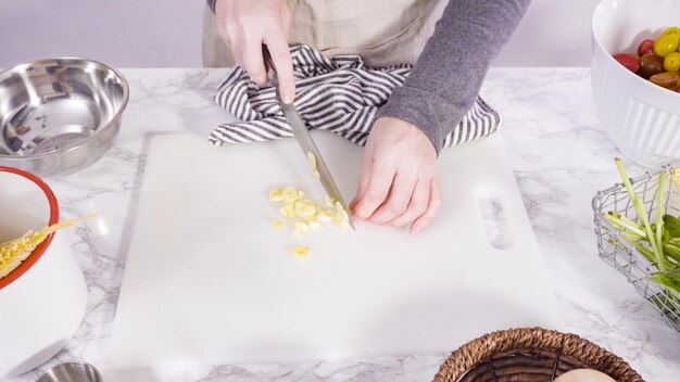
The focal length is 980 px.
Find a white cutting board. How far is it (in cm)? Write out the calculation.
Position in the image: (347, 271)
Opposite edges: (128, 262), (539, 258)
Apparent size = √((539 − 128)² + (262 − 258)²) = 411 px
True size ≈ 46.4 cm
Distance from the camera = focal length × true size ÷ apparent size = 980 × 46.4 ÷ 411 = 110.6 cm
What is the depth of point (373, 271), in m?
1.11
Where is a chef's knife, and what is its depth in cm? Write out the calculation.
Position in the image: (303, 136)
Opposite edges: (262, 47), (353, 227)
Apparent size = √((353 − 262)² + (227 − 47)²) = 202 px
True size ≈ 24.1 cm
Distance from the camera = focal length × true size ÷ apparent size = 980 × 24.1 ÷ 202 = 116.9 cm
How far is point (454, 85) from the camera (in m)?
1.18
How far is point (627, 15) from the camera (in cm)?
124.1
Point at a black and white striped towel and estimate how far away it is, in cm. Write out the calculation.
Position in the image: (328, 102)
Opposite edges: (215, 100), (498, 113)
Apparent size = √((498 − 215)² + (113 − 100)²) = 283 px
True size ≈ 36.4 cm
Distance from the camera = focal length × true size ÷ apparent size = 980 × 36.4 ÷ 283 = 126.0 cm
